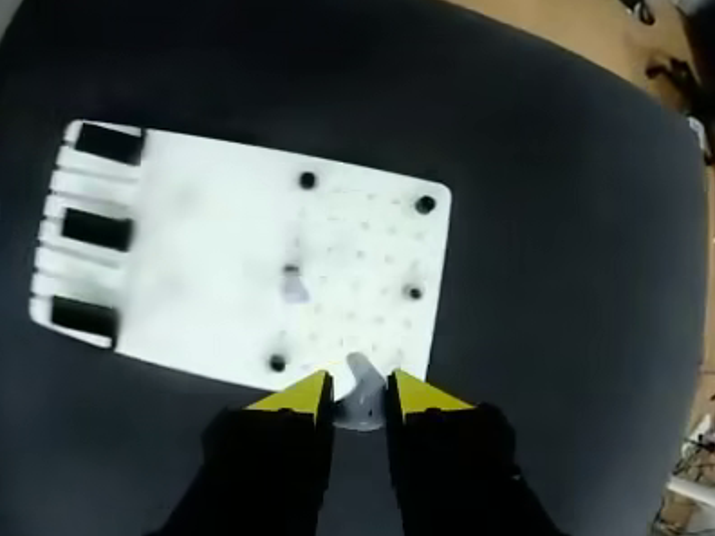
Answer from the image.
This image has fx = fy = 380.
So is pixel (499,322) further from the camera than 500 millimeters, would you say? No.
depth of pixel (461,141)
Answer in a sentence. It's about 271 millimeters away.
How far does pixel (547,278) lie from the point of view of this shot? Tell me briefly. 276 millimeters or so.
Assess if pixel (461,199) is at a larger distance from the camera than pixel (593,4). No.
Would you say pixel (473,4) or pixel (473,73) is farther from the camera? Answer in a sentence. Pixel (473,4) is more distant.
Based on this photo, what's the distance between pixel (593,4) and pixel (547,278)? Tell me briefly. Just about 1841 millimeters.
